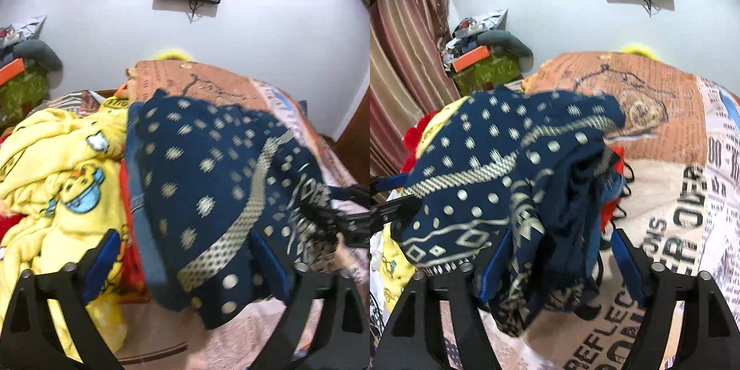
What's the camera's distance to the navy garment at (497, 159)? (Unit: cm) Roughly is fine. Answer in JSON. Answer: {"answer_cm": 15}
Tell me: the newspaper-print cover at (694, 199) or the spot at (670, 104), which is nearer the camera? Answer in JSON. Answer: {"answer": "newspaper-print cover at (694, 199)"}
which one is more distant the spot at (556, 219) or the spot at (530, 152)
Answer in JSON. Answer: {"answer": "spot at (530, 152)"}
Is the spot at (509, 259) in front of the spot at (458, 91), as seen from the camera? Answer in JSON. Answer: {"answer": true}
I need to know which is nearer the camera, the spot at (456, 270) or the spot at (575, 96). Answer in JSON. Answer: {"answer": "spot at (456, 270)"}
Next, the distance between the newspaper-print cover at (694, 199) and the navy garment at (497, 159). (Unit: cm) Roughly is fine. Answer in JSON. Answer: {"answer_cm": 24}
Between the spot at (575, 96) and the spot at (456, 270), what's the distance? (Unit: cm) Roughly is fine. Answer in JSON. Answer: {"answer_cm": 18}
